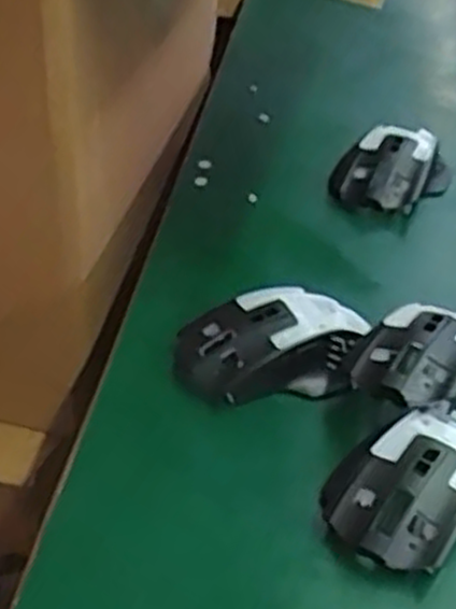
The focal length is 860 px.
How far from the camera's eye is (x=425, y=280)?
58.1cm

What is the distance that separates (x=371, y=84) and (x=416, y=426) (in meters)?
0.456

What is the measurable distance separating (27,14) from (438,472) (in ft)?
1.111

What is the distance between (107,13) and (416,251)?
0.255 metres

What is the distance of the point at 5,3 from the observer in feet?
1.670

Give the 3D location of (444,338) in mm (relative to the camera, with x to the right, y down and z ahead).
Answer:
(114, 18, 454)

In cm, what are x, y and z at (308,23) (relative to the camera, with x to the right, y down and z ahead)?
(7.7, -26.6, 86.9)

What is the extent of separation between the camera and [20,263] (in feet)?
1.993

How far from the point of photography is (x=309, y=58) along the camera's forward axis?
858mm

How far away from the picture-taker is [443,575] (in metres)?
0.384

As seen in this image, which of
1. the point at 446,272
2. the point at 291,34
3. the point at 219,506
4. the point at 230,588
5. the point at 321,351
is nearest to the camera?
the point at 230,588

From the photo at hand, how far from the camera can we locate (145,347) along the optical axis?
1.753ft

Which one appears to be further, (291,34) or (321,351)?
(291,34)

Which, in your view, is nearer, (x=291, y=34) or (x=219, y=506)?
(x=219, y=506)

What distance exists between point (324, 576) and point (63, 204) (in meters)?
0.307

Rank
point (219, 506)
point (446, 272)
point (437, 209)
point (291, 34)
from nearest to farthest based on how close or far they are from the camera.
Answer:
point (219, 506) → point (446, 272) → point (437, 209) → point (291, 34)

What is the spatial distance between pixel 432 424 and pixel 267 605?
123mm

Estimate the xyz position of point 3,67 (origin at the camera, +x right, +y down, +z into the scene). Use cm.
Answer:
(-13.3, -13.9, 53.3)

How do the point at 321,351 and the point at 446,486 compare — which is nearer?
the point at 446,486

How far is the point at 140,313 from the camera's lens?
0.558m

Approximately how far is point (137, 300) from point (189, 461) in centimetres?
14.3

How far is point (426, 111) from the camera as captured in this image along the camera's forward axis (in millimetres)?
776

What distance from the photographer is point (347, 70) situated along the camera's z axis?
2.710 ft
